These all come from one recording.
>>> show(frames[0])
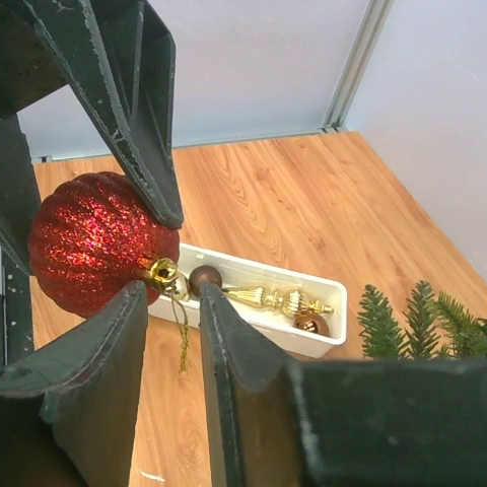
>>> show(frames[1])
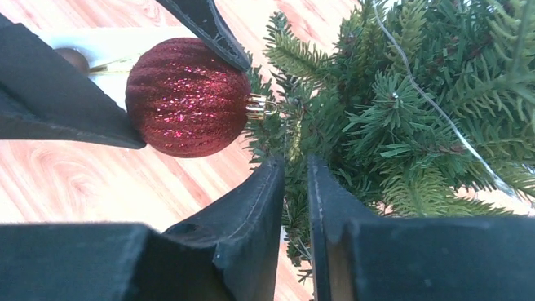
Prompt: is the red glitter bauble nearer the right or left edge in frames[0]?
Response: left

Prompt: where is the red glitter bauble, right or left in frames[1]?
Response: left

